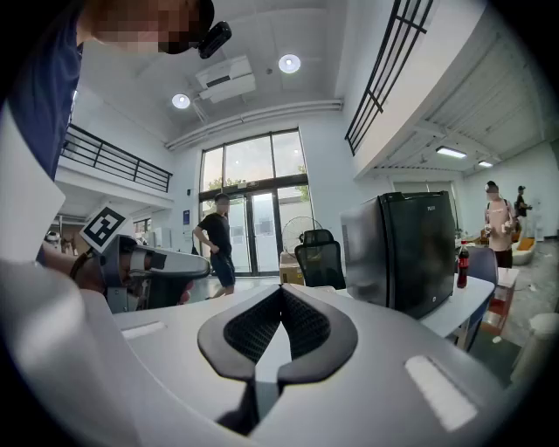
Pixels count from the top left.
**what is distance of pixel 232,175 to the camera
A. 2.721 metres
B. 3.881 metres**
B

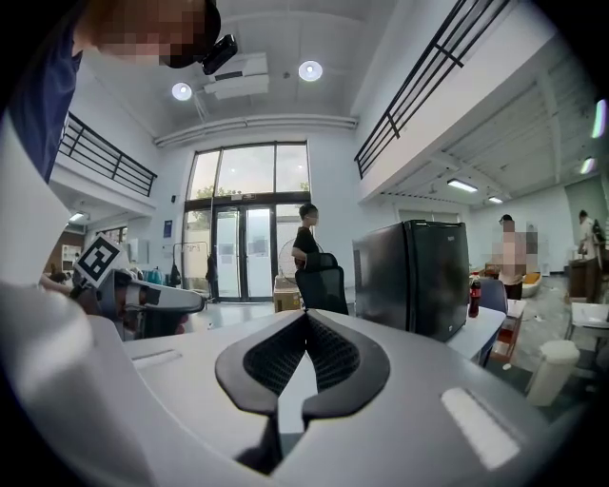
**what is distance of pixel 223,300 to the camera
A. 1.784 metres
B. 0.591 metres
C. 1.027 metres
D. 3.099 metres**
D

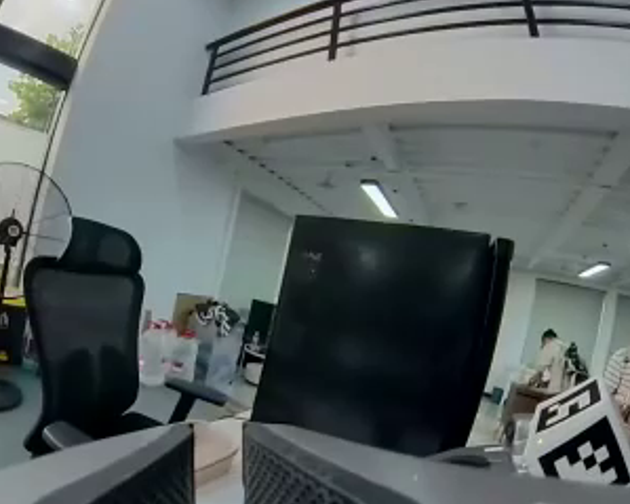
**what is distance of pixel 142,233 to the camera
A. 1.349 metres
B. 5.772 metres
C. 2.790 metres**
C

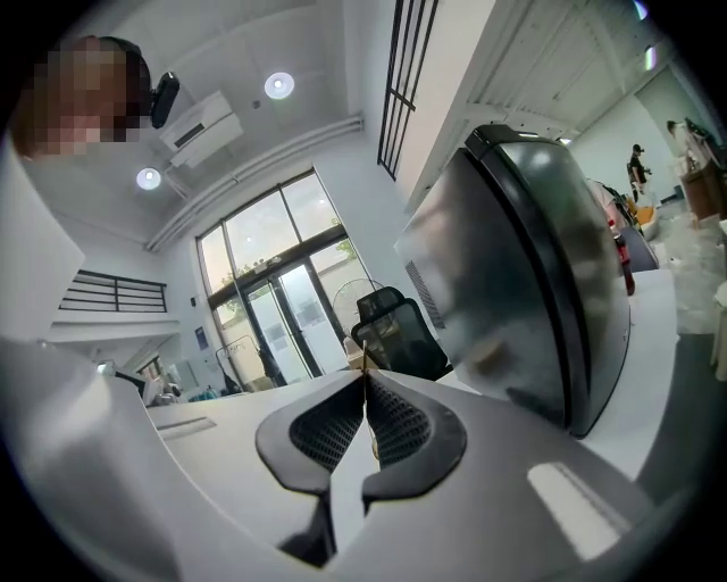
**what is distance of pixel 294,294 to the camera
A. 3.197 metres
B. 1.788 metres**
A

